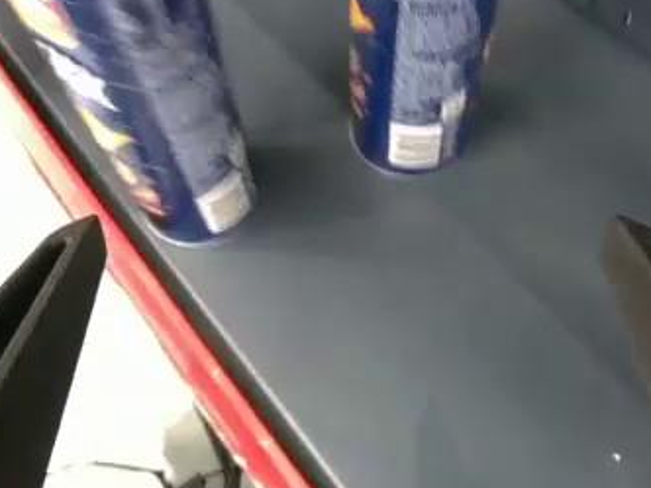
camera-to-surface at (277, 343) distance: 30.9 centimetres.
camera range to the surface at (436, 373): 29.9 centimetres.
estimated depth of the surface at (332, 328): 31.1 centimetres.
